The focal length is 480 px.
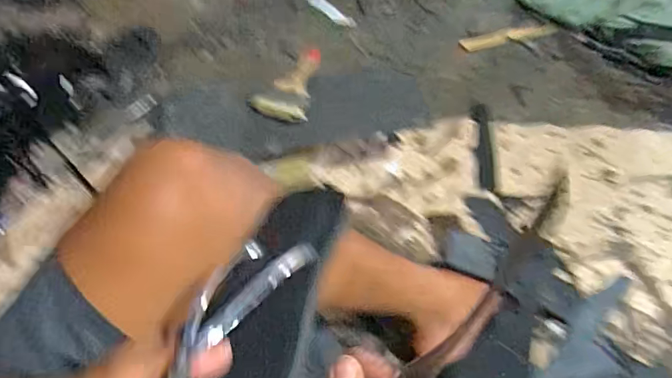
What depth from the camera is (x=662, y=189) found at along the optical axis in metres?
0.823

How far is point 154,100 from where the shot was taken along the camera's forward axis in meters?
0.953

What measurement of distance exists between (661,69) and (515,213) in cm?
59.9

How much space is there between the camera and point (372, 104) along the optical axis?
3.571ft

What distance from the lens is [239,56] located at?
1082 millimetres

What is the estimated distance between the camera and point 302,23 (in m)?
1.221

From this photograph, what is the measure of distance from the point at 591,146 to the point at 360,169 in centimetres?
43.1

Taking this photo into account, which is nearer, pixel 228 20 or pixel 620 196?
pixel 620 196

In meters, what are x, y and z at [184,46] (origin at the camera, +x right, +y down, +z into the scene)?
(-0.337, -0.316, 1.066)

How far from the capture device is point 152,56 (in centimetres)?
101.1

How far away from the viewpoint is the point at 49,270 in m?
0.340

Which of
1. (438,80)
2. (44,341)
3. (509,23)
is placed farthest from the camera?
(509,23)

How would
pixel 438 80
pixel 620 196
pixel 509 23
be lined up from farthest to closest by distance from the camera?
1. pixel 509 23
2. pixel 438 80
3. pixel 620 196

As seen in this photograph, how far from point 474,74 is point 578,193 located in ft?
1.191

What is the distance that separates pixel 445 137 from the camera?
34.45 inches

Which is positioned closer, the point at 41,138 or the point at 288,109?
the point at 288,109

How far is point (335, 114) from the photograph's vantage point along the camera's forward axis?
43.29 inches

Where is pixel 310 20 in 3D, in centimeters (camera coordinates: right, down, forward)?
(-6.4, -42.0, 119.6)

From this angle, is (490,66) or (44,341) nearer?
(44,341)

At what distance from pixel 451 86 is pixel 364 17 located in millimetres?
296

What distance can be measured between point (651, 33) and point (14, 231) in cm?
135.6

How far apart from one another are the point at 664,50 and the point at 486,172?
2.031ft

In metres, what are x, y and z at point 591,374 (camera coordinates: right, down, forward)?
(0.328, 0.238, 0.615)
